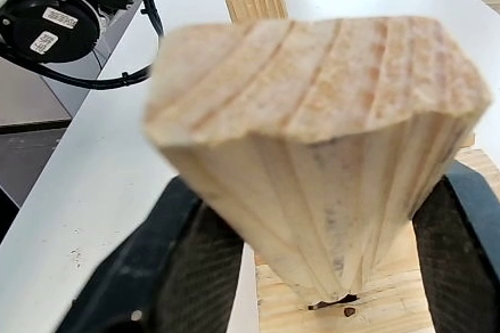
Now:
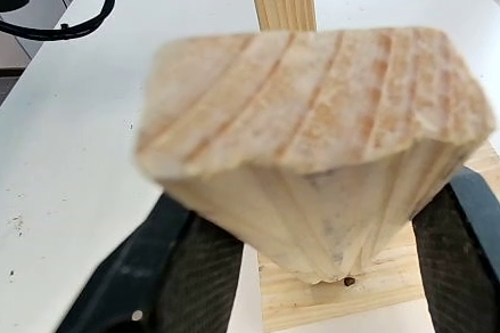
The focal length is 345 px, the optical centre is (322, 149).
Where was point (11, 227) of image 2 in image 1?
[70, 260]
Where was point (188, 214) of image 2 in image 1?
on the gripper
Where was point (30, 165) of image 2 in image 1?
[83, 203]
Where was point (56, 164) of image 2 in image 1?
[106, 200]
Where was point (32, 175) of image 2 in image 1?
[86, 211]
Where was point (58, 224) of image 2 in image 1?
hidden
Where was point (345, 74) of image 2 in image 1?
moved
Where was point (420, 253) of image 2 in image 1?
on the gripper
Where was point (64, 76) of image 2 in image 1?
[109, 121]
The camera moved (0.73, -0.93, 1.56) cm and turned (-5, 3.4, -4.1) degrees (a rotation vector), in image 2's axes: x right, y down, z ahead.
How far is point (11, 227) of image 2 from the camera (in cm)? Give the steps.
Same point in image 1: (70, 260)
Lens distortion: small
With the camera's turn undone = (70, 260) rotated by (5, -3.4, 4.1) degrees = (37, 213)
Parallax in x = 37 − 11 = 26 px
Pixels from centre = 37 − 322 = -285 px
Depth = (focal length × move right − pixels from centre × move ahead) ÷ parallax = (345 × 0.73 − (-285) × 1.56) ÷ 26 = (251.85 − (-444.6)) ÷ 26 = 696.45 ÷ 26 = 26.8 cm
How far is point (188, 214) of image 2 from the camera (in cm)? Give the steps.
Same point in image 1: it moves with the camera, so can't triangulate
Depth by eye ≈ 6.5 cm
